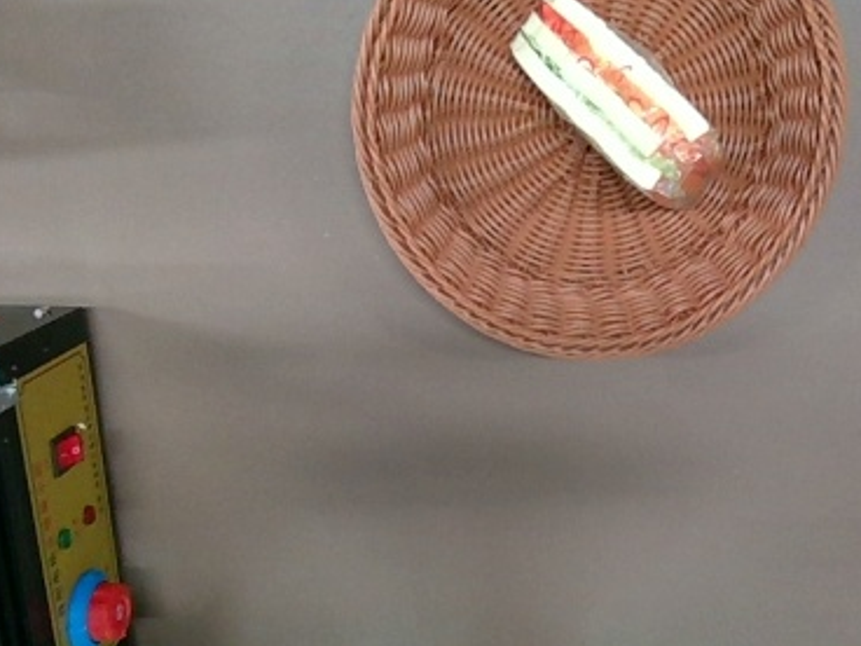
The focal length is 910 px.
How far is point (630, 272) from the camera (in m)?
0.61
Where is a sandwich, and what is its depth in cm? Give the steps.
Position in the image: (616, 92)
Opposite edges: (580, 133), (649, 63)
Size in pixels = √((649 - 580)² + (133 - 63)²) = 98 px
Real size ≈ 5.2 cm
Depth = focal length · real size / size in pixels = 910 · 5.2 / 98 = 48.3 cm
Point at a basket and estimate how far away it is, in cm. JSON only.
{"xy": [480, 221], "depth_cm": 59.7}
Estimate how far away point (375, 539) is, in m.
0.68
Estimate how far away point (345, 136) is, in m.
0.59
